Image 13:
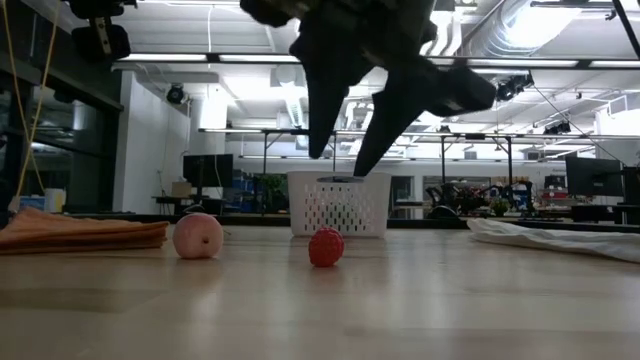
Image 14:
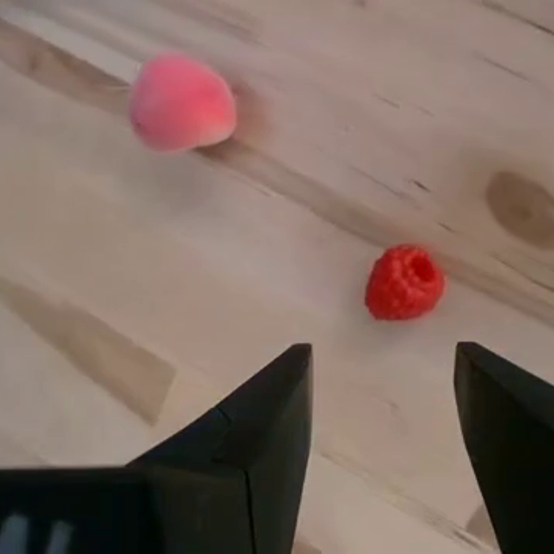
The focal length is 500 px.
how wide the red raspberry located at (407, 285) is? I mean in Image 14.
2.4 centimetres.
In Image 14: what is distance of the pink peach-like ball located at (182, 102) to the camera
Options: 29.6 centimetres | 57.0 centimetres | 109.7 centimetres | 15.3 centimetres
15.3 centimetres
